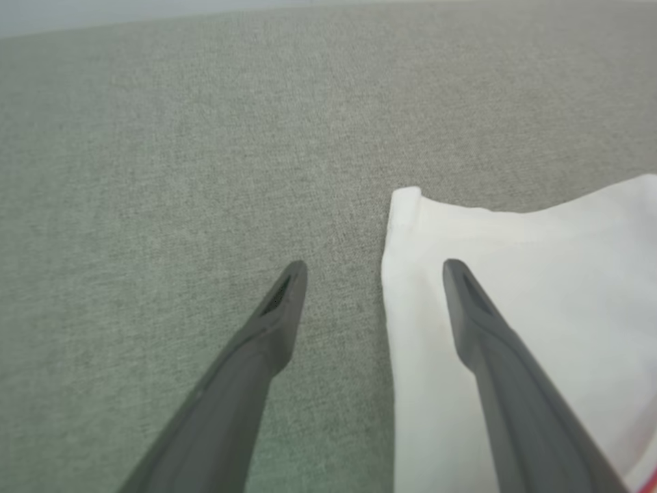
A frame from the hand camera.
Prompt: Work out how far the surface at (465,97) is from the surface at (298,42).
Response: 111 mm

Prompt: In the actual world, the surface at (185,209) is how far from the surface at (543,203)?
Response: 167 mm

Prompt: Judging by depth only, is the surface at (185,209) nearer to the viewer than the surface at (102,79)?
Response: yes

